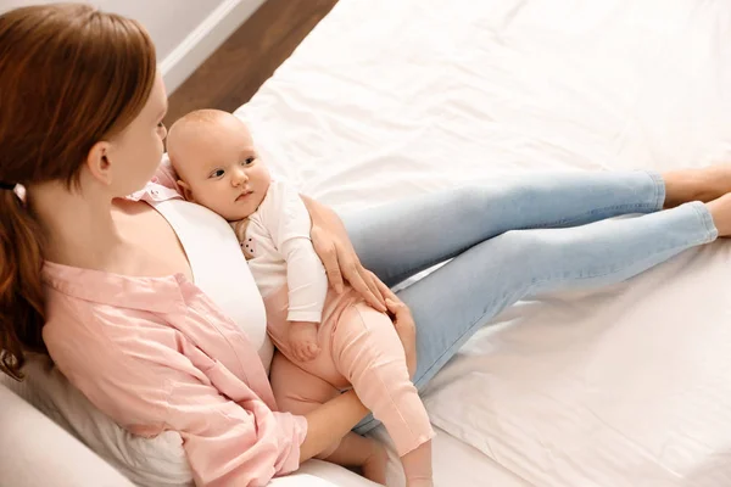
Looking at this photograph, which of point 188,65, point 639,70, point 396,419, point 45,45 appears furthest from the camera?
point 188,65

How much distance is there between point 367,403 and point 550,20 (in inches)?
41.1

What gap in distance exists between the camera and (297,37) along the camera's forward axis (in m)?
2.51

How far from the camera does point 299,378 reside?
1135 mm

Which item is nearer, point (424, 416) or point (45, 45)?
point (45, 45)

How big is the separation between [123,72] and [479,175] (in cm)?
81

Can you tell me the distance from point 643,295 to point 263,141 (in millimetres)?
796

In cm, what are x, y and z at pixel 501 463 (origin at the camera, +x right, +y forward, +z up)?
(21, 113, -33)

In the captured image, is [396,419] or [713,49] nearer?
[396,419]

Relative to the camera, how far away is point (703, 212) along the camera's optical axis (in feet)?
4.22

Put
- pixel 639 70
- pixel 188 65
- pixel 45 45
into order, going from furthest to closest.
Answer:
pixel 188 65 → pixel 639 70 → pixel 45 45

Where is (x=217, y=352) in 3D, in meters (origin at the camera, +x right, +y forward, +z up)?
(-0.19, 0.97, -0.14)

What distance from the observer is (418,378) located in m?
1.17

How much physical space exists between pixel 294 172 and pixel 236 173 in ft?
1.19

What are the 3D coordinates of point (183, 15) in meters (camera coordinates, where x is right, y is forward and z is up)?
(-0.58, 2.38, 0.73)

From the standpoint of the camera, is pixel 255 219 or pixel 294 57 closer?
pixel 255 219

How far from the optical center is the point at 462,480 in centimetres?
112

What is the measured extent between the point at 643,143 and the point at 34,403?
118 cm

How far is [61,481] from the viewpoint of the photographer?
779 mm

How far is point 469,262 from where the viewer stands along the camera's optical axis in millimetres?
1197

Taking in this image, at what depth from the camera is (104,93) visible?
793 mm

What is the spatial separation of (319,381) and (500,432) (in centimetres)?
29

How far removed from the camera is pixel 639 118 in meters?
1.50
